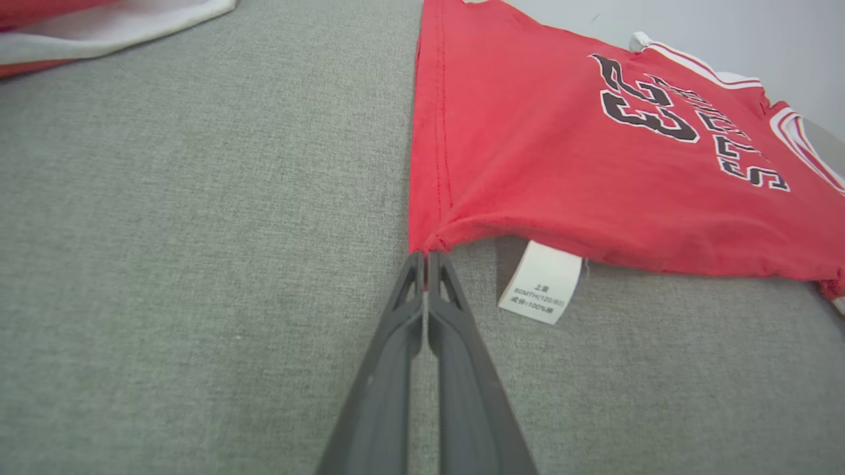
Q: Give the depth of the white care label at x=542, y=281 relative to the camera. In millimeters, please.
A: About 122 mm.
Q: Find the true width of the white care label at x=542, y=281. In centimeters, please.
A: About 2.4 cm.
